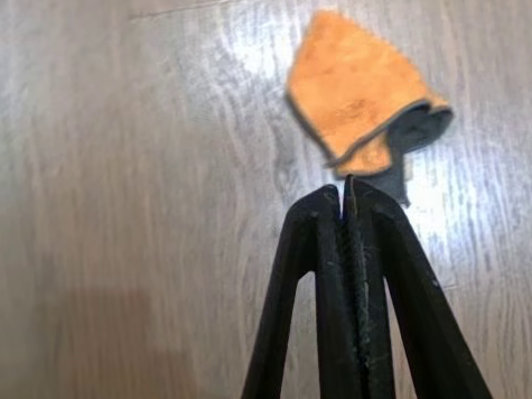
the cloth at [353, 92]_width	14.9 cm.
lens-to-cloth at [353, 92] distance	64.5 cm.
